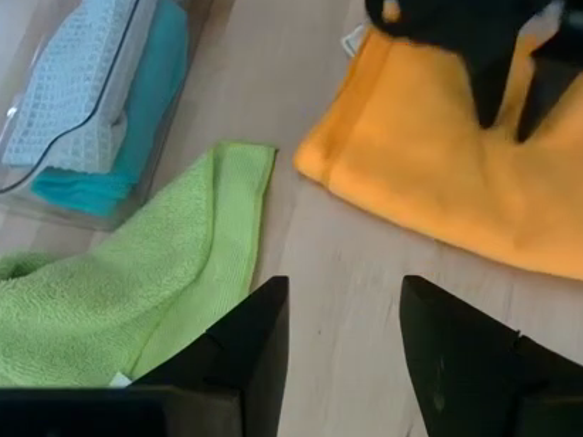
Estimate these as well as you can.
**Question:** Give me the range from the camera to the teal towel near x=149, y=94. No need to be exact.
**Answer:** 12 inches.

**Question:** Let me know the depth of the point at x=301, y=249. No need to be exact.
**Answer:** 12 inches.

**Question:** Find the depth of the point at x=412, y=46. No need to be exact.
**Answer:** 12 inches.

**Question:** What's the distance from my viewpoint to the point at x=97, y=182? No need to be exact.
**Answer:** 12 inches.

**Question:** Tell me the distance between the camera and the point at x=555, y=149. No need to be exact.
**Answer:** 11 inches.

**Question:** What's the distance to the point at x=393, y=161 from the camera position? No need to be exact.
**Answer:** 11 inches.

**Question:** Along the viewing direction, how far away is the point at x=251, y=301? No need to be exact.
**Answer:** 4 inches.

